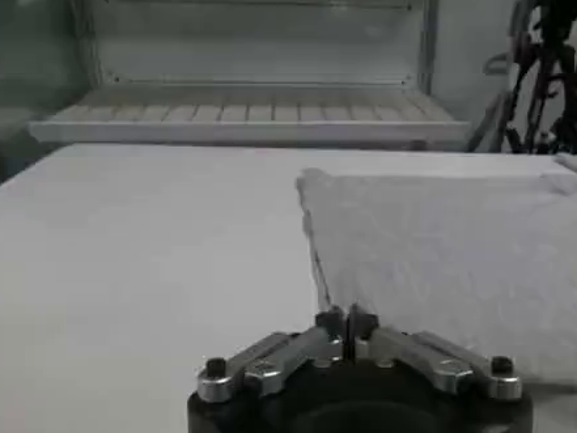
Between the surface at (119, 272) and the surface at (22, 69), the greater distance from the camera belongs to the surface at (22, 69).
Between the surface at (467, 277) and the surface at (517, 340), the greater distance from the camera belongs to the surface at (467, 277).
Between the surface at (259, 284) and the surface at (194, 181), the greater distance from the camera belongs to the surface at (194, 181).
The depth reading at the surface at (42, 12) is 100.6 cm.
